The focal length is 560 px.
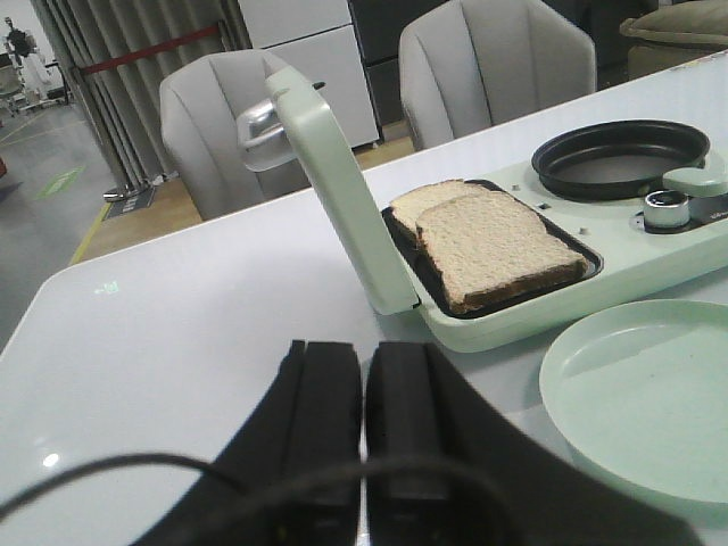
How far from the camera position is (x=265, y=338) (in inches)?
22.67

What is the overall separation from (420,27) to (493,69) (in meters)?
0.211

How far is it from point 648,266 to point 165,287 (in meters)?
0.572

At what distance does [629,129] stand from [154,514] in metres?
0.596

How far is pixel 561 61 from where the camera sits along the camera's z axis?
52.85 inches

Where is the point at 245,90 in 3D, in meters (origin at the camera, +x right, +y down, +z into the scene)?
(-0.362, -0.475, 1.691)

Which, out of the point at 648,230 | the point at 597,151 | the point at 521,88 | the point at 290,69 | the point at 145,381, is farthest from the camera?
the point at 521,88

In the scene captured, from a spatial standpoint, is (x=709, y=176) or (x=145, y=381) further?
(x=145, y=381)

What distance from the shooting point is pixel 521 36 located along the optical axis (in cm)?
137.7

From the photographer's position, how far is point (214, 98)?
167.0 cm

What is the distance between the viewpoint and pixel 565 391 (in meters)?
0.406

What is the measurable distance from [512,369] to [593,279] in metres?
0.094

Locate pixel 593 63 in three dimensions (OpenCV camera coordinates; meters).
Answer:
(0.533, -0.431, 1.314)

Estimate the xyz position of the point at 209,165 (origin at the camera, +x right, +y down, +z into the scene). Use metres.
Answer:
(-0.454, -0.241, 1.639)

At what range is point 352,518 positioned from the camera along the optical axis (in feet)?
0.241

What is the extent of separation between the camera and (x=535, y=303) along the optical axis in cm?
42.4

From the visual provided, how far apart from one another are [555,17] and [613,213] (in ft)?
3.286

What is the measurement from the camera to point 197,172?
62.55 inches

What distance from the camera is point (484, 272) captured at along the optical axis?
437mm

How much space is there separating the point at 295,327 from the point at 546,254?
26.9 cm

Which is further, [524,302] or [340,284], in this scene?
[340,284]

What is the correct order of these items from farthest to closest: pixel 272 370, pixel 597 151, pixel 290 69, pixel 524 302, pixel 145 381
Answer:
pixel 597 151 > pixel 145 381 > pixel 272 370 > pixel 290 69 > pixel 524 302

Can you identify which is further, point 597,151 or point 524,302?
point 597,151
